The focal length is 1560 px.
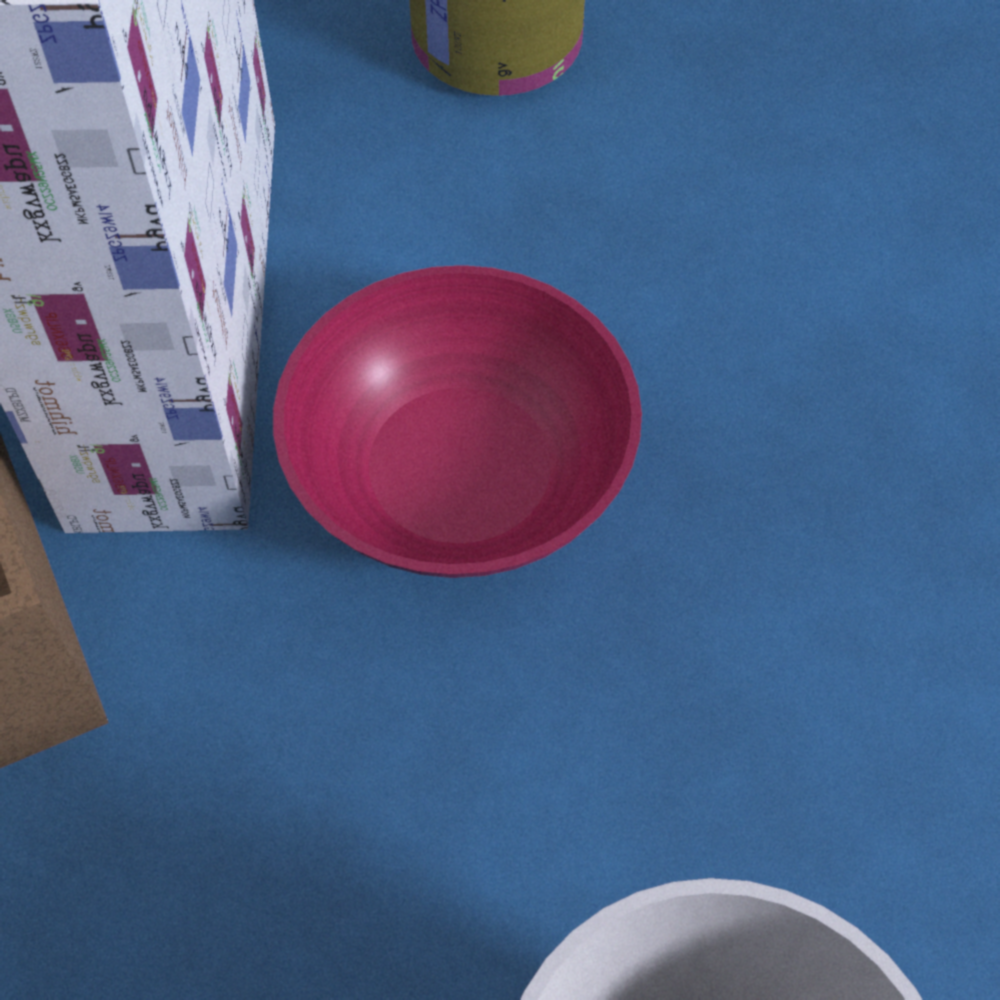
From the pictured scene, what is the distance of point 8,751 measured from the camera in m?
0.42

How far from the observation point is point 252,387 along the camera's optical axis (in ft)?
1.57

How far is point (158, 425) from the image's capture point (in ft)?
1.36

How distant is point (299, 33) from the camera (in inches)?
22.41

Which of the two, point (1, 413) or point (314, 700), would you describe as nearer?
point (314, 700)

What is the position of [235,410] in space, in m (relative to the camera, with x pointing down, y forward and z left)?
(-0.025, 0.445, 0.075)

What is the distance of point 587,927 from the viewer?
31.5 centimetres

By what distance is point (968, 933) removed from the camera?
405 millimetres

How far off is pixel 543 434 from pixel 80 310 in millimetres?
157

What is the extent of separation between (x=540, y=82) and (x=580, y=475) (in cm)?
16.3

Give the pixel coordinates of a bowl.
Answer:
(457,420)

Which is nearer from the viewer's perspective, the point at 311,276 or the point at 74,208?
the point at 74,208

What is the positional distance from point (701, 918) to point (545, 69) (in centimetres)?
32.1

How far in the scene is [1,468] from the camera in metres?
0.42

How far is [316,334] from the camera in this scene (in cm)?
46.0

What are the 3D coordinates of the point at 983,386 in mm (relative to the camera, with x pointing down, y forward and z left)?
(-36, 491, -152)

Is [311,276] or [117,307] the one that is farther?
[311,276]

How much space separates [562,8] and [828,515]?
7.66 inches
